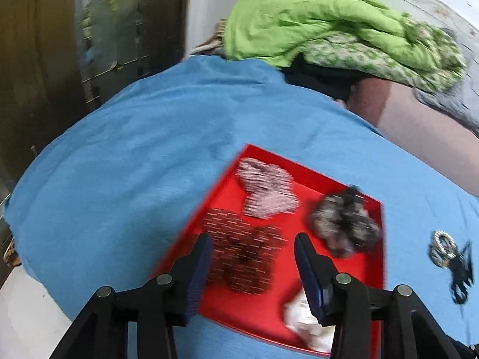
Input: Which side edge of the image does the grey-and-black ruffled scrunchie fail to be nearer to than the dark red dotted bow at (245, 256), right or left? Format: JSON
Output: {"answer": "left"}
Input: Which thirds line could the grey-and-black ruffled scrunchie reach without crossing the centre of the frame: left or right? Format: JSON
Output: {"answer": "right"}
